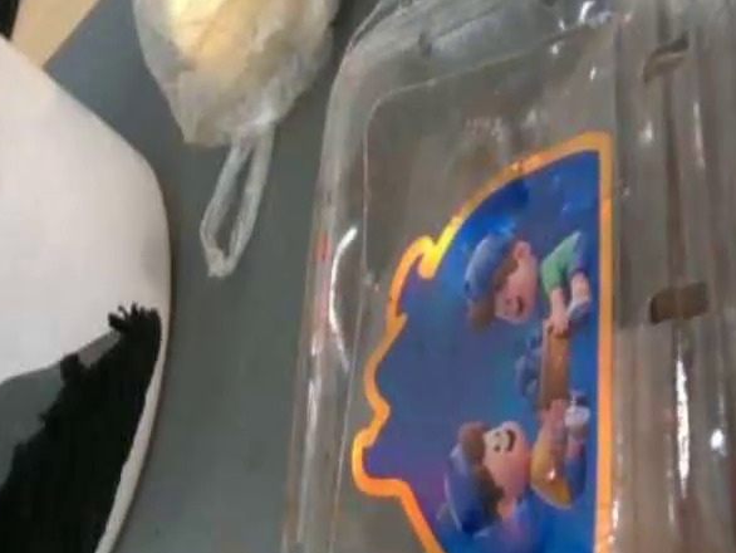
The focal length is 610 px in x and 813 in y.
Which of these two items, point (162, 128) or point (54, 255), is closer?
point (54, 255)

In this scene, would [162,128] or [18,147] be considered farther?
[162,128]

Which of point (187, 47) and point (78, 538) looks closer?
point (78, 538)

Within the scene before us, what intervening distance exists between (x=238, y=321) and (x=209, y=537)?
6.2 cm

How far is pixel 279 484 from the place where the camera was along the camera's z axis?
20.0cm

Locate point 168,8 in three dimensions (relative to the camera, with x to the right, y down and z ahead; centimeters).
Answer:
(-7.7, -7.7, 24.0)

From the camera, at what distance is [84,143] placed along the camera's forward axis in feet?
0.867

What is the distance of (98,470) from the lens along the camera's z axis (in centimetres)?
10.0

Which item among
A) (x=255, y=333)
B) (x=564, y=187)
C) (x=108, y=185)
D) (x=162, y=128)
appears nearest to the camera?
(x=564, y=187)

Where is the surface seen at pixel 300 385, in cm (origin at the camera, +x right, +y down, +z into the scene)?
(-2.2, 2.6, 19.6)

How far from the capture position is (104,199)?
0.263 metres

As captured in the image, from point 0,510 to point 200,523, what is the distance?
15.7 centimetres

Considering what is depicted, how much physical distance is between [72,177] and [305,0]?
0.110 meters

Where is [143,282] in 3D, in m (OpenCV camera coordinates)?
(-0.100, 0.002, 0.272)

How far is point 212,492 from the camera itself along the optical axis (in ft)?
0.737

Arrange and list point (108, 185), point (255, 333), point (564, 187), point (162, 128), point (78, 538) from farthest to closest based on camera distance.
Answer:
point (162, 128), point (108, 185), point (255, 333), point (564, 187), point (78, 538)

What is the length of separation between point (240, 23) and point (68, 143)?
3.39 inches

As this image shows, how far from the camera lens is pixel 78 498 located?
9.4 cm

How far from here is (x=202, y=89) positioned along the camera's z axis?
0.242 m

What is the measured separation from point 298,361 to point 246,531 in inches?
1.91

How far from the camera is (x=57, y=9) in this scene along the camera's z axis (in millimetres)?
518

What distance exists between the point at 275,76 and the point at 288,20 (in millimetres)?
17

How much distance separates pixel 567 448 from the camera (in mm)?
110
